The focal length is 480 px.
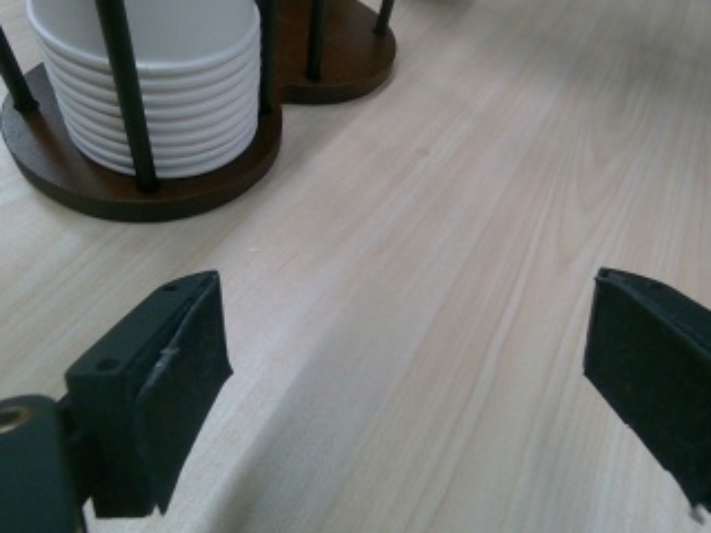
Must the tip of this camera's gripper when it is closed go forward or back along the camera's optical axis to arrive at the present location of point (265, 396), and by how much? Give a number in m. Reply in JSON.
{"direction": "forward", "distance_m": 0.035}

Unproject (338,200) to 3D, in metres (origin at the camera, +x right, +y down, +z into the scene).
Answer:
(-0.007, -0.027, 0.203)

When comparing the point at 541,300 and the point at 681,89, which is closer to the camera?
the point at 541,300

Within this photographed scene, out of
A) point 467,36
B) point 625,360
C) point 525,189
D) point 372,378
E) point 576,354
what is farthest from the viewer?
point 467,36

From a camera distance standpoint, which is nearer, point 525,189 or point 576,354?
point 576,354

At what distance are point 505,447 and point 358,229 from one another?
0.315 feet

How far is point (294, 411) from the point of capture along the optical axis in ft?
0.484

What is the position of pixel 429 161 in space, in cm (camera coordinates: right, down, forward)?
(3.5, -5.0, 22.9)

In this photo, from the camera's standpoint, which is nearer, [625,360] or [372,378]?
[625,360]

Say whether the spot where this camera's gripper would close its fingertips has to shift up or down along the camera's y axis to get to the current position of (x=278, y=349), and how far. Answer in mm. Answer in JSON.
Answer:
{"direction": "down", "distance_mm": 20}

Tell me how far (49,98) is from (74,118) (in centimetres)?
3.9

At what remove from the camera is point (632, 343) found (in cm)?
8.4

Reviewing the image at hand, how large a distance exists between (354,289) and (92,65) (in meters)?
0.109

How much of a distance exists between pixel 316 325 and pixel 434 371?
0.043m

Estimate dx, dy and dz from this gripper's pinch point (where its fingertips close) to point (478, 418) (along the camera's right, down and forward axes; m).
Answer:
(0.030, 0.042, 0.043)

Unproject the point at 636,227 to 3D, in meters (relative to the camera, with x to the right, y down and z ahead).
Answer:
(0.134, -0.019, 0.228)

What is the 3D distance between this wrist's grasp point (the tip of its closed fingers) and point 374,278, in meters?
0.069

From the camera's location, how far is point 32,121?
0.184m

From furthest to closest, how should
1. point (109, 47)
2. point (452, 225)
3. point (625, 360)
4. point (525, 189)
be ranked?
1. point (525, 189)
2. point (452, 225)
3. point (109, 47)
4. point (625, 360)

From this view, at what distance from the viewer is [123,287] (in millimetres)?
162

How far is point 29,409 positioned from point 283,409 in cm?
9.3

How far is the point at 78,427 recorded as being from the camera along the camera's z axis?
63 millimetres

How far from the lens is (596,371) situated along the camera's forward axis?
9.6cm

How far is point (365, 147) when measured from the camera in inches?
8.91

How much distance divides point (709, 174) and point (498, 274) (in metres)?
0.167

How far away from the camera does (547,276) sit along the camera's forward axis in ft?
0.652

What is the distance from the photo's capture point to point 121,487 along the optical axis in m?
0.066
